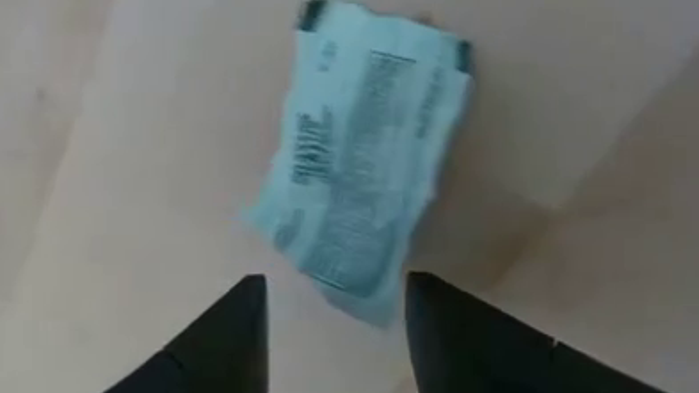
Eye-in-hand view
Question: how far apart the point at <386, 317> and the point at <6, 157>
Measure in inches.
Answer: 4.1 inches

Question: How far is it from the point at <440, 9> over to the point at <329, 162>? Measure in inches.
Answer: 1.3 inches

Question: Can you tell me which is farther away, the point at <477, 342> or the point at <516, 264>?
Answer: the point at <516, 264>

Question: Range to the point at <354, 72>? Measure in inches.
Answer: 4.0 inches

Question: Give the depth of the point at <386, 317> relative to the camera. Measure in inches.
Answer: 4.7 inches

